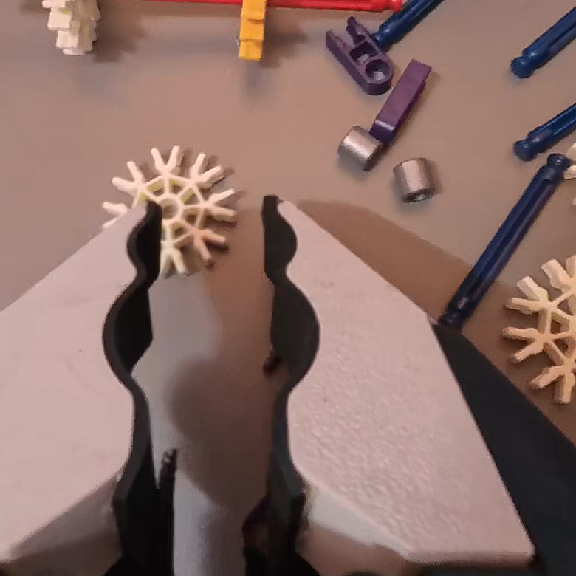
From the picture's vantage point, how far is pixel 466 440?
0.08 metres

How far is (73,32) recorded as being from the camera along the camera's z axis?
16.1cm

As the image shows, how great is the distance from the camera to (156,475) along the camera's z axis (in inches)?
6.12

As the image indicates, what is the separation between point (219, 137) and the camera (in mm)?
174

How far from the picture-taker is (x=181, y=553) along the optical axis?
152 mm

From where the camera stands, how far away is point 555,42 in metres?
0.17

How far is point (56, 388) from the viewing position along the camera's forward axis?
79 millimetres

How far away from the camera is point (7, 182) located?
0.564ft
